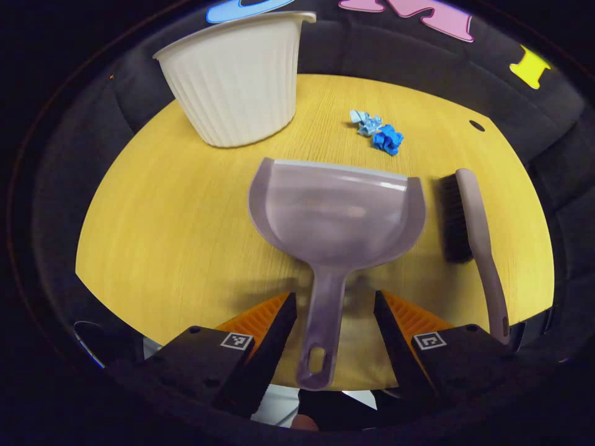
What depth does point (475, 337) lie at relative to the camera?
1.81 inches

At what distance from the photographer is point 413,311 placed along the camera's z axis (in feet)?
0.296

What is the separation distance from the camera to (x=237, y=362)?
0.189 ft

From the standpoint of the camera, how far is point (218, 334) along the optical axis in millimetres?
78

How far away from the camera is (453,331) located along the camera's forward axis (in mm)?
58

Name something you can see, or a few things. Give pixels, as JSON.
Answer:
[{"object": "yellow desktop", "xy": [170, 217]}, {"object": "matching broom", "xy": [474, 230]}, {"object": "white ribbed garbage bin", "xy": [232, 80]}, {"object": "pale mauve dustpan", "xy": [335, 210]}]

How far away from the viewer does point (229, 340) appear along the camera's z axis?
0.073 m

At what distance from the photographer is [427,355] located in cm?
4.8

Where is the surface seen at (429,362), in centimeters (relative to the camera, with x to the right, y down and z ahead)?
(4.7, 6.1, 4.4)

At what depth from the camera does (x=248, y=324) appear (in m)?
0.096
